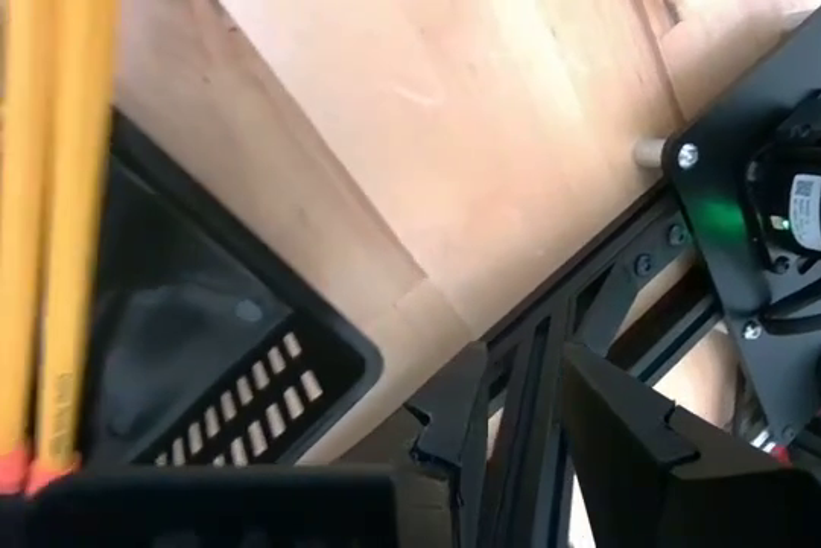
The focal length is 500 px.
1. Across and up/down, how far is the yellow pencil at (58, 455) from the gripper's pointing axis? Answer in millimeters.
130 left / 40 down
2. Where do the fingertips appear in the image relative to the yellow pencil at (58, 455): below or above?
above
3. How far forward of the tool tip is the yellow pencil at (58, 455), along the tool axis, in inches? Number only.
0.6
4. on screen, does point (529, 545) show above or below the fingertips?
below
